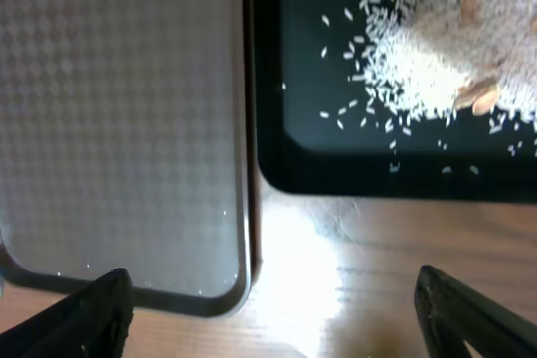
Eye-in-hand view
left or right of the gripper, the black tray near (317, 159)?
Right.

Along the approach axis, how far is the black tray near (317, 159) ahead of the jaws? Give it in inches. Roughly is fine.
About 6 inches.

